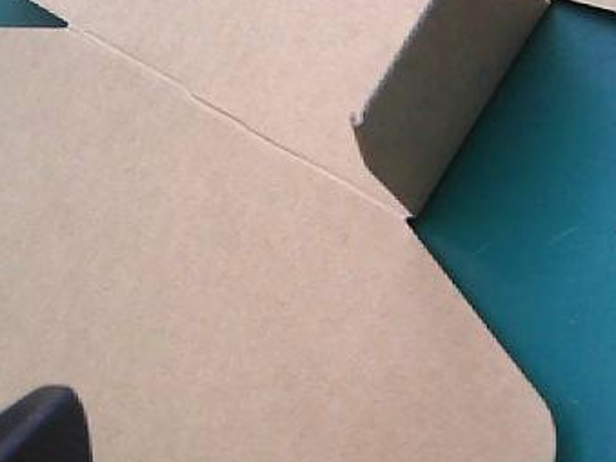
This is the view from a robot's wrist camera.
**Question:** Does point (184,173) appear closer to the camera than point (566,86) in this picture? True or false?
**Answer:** False.

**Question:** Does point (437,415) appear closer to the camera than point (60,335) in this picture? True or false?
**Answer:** True.

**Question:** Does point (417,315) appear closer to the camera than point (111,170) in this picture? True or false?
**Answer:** True.

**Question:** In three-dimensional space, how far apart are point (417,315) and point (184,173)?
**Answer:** It's about 148 millimeters.

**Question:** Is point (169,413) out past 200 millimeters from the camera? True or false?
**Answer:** True.

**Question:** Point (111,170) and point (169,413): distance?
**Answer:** Estimated: 134 millimeters.

